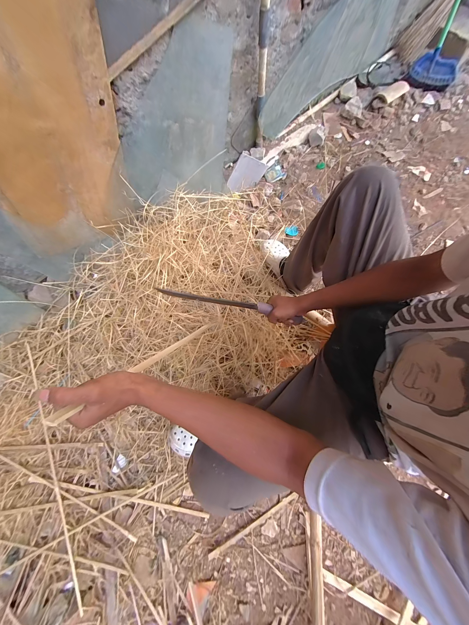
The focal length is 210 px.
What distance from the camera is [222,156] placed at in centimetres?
80.7

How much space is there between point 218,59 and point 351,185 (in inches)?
25.73

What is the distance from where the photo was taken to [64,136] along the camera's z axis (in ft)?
1.961

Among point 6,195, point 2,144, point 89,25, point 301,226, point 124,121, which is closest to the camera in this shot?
point 89,25

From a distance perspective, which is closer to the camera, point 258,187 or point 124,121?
point 124,121

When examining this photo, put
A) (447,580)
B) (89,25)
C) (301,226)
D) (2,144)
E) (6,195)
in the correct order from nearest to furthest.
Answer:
1. (447,580)
2. (89,25)
3. (2,144)
4. (6,195)
5. (301,226)

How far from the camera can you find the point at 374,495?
7.95 inches

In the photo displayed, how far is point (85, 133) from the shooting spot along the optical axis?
62.3cm

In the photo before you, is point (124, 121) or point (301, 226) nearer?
point (124, 121)

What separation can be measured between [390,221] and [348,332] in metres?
0.248

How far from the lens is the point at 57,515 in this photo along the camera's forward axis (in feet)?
2.108

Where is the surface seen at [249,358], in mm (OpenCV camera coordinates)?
(55, 167, 761)

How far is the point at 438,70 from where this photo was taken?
3.341 ft

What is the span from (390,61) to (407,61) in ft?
0.279

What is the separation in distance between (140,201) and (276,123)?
719 mm

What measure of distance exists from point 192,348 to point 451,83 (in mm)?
1806

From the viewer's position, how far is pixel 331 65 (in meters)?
0.919

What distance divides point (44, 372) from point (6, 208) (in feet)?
1.800

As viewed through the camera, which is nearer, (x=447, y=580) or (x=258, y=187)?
(x=447, y=580)

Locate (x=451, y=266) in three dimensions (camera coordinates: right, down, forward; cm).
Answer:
(33.1, -6.9, 32.1)

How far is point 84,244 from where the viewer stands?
31.45 inches

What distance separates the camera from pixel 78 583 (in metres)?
0.601

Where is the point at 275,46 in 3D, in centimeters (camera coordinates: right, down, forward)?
(15.0, -98.1, 77.7)
